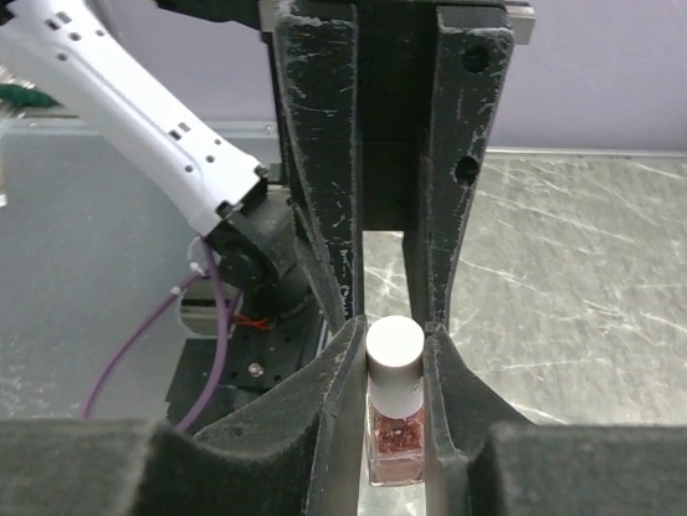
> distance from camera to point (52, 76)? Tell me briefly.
Maybe 16.1 inches.
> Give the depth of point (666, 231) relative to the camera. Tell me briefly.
About 21.6 inches.
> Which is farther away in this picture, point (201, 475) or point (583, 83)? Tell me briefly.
It's point (583, 83).
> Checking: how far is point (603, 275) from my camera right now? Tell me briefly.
The depth is 20.8 inches.
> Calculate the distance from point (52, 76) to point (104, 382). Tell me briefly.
approx 10.6 inches
